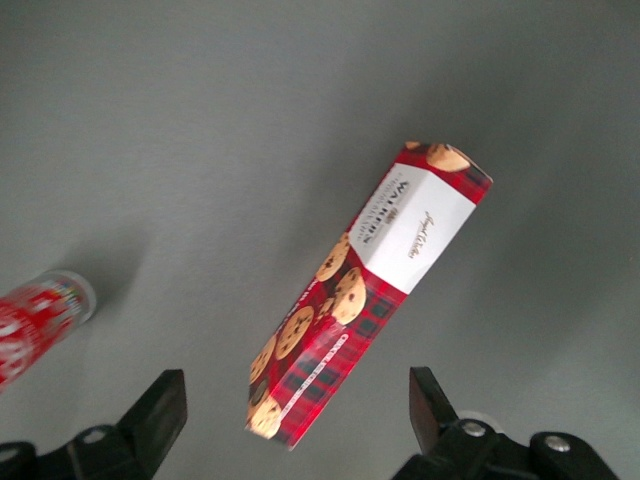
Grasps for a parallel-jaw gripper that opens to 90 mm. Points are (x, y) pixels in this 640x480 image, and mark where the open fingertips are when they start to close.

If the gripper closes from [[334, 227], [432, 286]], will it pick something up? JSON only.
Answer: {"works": true}

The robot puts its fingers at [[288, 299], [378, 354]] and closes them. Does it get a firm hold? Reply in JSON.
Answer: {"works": true}

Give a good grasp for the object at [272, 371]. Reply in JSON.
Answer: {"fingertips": [[306, 269], [415, 311]]}

